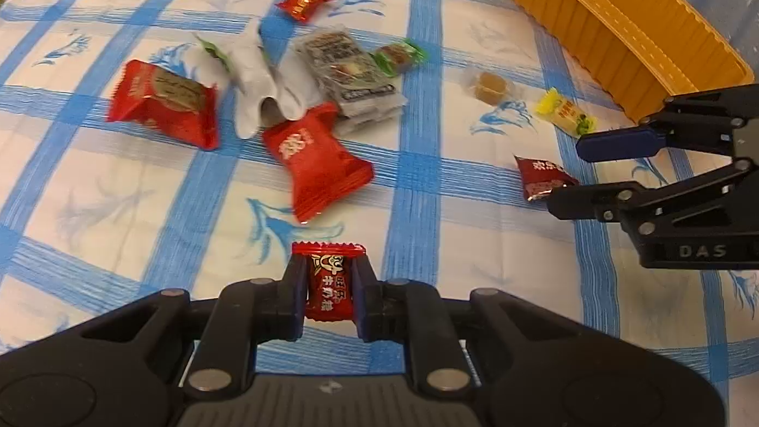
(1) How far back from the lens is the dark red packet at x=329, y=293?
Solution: Roughly 131 millimeters.
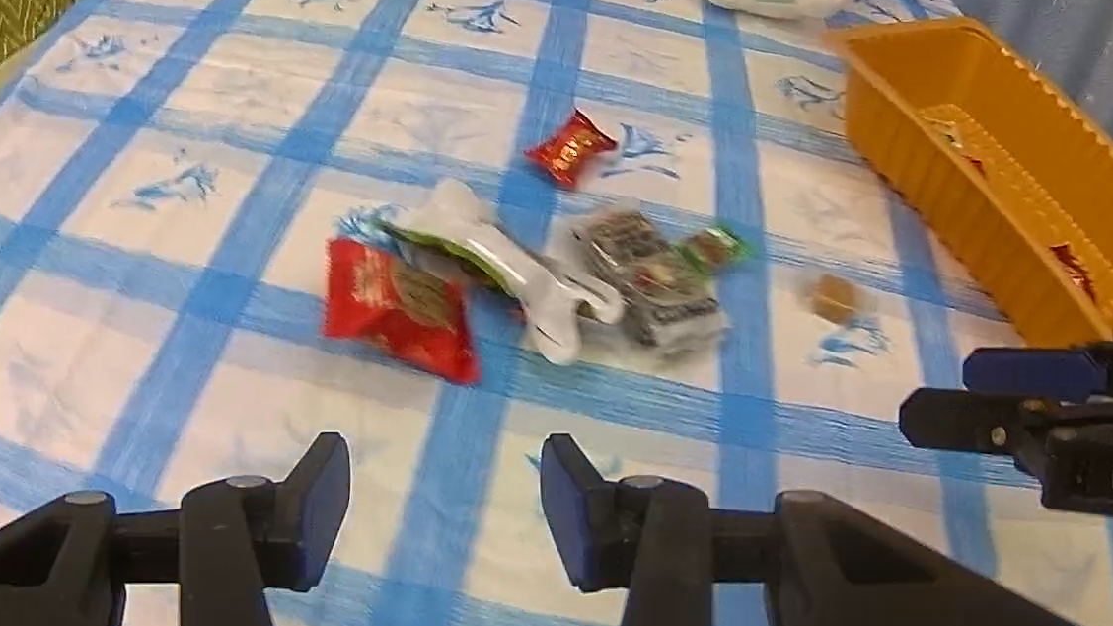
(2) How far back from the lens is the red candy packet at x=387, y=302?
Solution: Roughly 278 millimeters.
